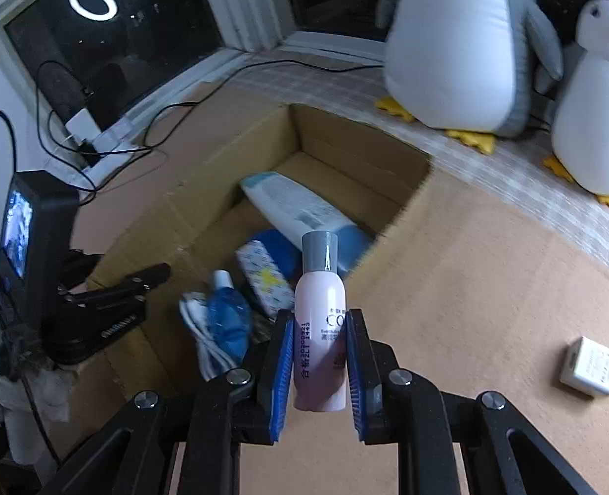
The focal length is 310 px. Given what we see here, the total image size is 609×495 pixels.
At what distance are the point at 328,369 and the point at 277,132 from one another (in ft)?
0.809

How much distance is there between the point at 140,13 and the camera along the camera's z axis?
0.369 m

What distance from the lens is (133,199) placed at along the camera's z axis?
360mm

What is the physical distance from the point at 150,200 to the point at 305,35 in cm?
42.8

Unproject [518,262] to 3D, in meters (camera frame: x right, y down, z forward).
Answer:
(0.177, 0.013, 0.208)

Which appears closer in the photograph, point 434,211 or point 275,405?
point 275,405

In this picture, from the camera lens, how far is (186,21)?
44.4cm

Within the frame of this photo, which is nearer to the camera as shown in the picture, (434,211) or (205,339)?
(205,339)

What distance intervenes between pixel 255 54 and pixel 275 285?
53.6 cm

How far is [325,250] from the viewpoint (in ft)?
0.408

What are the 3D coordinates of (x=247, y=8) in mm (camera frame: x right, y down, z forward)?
(-118, -463, 451)

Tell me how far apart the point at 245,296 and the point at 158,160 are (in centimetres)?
28.3

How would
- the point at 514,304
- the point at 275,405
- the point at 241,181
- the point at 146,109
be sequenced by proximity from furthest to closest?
1. the point at 146,109
2. the point at 241,181
3. the point at 514,304
4. the point at 275,405

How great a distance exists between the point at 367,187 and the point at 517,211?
148mm

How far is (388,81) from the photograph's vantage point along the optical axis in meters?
0.314

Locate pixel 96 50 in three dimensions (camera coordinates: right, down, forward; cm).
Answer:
(-36.9, -33.6, 35.3)

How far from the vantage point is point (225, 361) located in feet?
0.655

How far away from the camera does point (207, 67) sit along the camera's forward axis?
1.680 feet

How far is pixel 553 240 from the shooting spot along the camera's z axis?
207 mm

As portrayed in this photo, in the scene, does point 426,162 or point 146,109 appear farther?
point 146,109

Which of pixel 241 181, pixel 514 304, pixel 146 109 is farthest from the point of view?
pixel 146 109

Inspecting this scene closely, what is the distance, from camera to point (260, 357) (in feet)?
0.299

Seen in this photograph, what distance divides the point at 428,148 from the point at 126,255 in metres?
0.320
